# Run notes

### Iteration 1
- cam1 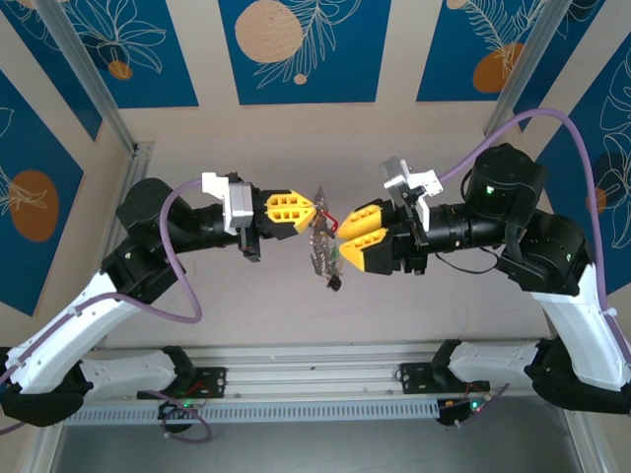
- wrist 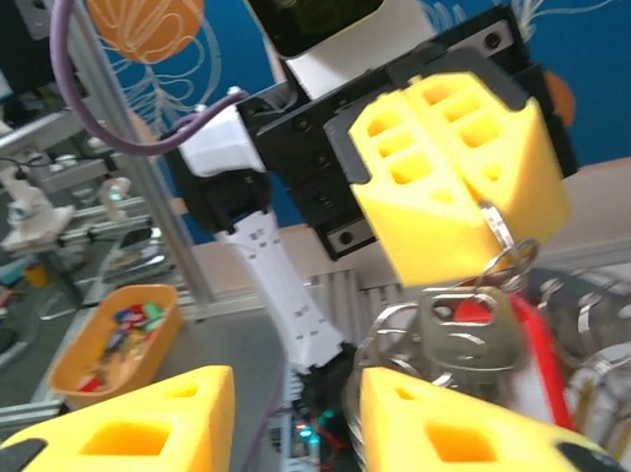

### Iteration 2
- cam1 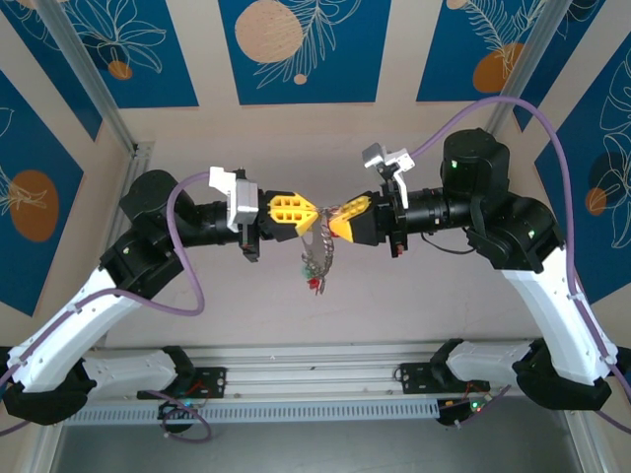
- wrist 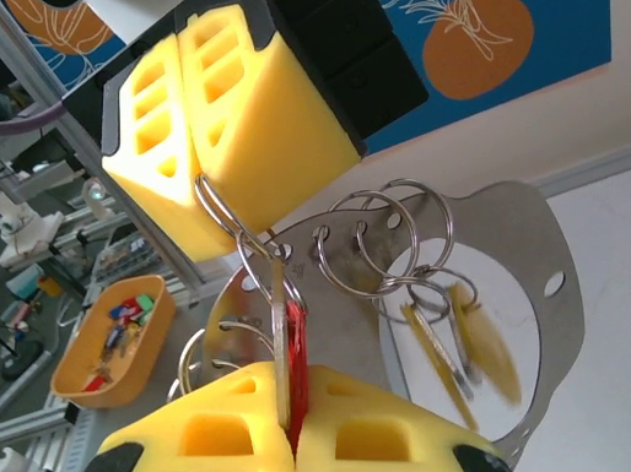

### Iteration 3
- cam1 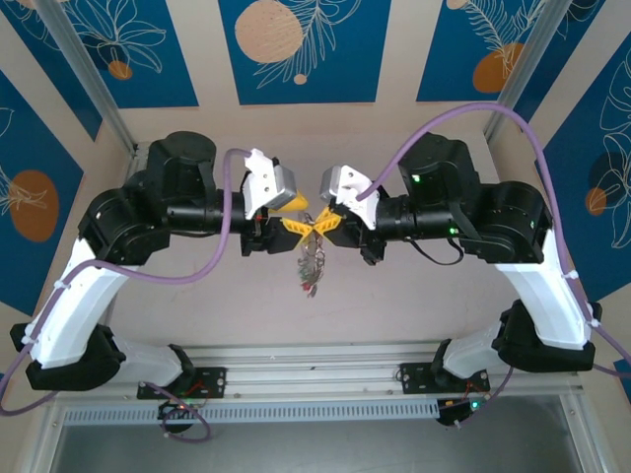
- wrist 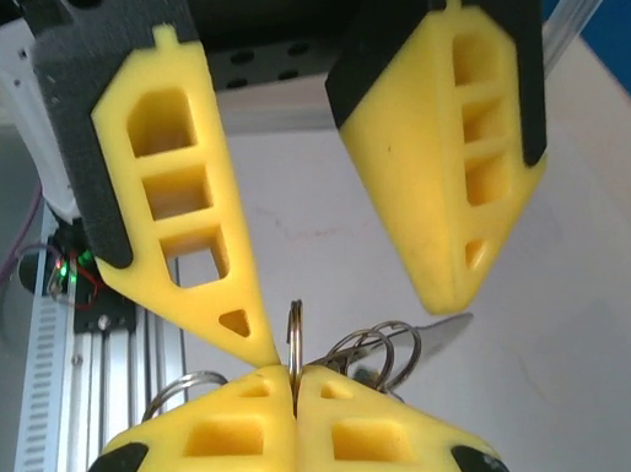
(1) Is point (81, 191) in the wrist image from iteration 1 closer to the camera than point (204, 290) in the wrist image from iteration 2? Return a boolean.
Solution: false
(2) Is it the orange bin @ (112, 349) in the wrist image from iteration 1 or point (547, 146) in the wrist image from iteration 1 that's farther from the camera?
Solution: orange bin @ (112, 349) in the wrist image from iteration 1
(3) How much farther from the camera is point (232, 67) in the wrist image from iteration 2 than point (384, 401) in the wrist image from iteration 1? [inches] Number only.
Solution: 0.9
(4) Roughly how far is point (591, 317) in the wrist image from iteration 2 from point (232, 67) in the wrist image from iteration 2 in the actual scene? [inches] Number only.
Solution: 24.9
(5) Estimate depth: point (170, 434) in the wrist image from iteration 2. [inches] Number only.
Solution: 2.6
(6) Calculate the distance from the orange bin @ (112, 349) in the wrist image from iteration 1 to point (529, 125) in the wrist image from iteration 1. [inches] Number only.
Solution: 35.6
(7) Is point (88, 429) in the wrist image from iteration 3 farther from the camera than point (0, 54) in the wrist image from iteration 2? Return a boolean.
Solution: false
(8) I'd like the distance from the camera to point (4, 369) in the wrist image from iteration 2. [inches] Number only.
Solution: 93.5
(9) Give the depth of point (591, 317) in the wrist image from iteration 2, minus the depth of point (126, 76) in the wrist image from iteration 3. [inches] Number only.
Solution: 21.0
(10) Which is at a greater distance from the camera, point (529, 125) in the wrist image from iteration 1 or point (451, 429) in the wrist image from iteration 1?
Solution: point (529, 125) in the wrist image from iteration 1
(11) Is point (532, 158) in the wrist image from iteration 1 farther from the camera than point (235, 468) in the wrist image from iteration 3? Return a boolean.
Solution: true
